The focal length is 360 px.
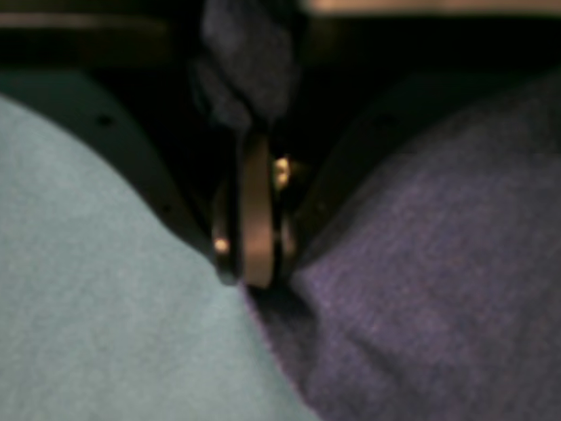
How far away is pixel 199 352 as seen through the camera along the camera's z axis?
0.118 m

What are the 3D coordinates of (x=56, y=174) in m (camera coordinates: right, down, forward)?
(-0.067, -0.011, 0.104)

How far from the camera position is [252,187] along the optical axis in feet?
0.307

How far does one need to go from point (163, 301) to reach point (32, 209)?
1.92 inches

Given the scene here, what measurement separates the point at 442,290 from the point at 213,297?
0.268ft

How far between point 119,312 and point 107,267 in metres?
0.015

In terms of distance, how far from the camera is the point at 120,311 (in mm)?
112

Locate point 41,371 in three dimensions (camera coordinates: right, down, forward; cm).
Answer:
(-7.6, 5.1, 10.8)

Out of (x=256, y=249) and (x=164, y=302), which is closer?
(x=256, y=249)

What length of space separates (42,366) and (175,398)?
0.144 ft

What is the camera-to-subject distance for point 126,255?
0.111 m

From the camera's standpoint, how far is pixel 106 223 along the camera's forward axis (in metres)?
0.108

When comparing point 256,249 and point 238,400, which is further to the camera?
point 238,400

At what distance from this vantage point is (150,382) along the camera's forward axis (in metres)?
0.116

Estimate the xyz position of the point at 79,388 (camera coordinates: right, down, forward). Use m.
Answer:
(-0.065, 0.058, 0.111)

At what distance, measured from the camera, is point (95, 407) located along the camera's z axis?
0.113 meters

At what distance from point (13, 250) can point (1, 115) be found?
0.130ft

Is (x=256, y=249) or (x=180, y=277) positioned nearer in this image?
(x=256, y=249)

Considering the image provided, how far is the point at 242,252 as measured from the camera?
94 millimetres

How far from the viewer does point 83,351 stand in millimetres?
110
